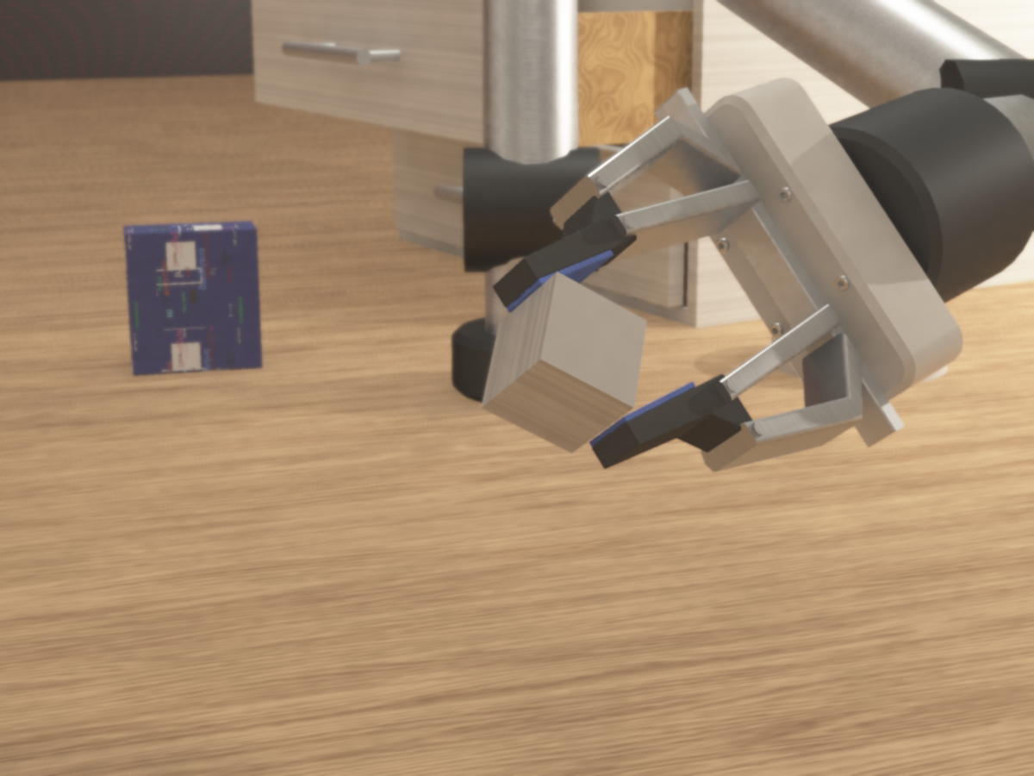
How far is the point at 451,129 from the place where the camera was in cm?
111.2

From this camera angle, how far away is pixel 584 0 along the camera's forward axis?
131.8 centimetres

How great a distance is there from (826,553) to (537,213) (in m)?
0.288

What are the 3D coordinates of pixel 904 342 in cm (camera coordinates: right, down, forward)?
(12.3, -1.4, 55.3)

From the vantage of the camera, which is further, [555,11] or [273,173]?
[273,173]

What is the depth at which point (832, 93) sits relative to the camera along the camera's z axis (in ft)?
3.797

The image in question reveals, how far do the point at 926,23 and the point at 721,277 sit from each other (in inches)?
16.94

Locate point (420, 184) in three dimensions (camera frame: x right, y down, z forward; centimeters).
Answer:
(-7.9, -16.6, 141.5)

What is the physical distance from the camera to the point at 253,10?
4.446 feet

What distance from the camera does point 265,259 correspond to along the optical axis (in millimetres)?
1392

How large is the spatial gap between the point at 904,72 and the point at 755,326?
437 millimetres

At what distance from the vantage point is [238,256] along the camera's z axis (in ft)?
3.326

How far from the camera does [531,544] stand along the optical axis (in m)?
0.731

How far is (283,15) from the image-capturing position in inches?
51.55

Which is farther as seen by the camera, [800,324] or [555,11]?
[555,11]

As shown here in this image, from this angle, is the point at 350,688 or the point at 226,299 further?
the point at 226,299

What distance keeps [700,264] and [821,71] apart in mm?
369
